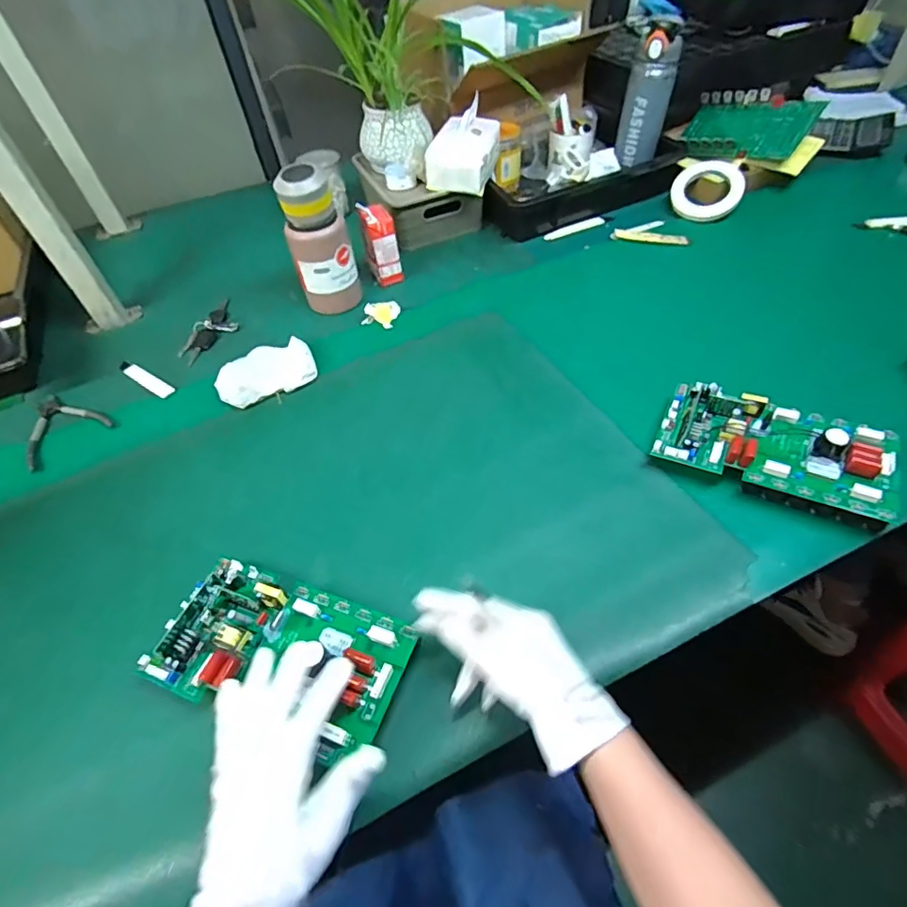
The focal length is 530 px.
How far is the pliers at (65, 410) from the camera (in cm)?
74.5
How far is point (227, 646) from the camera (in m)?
0.452
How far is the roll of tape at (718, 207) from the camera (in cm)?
94.9
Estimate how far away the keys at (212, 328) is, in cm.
85.6
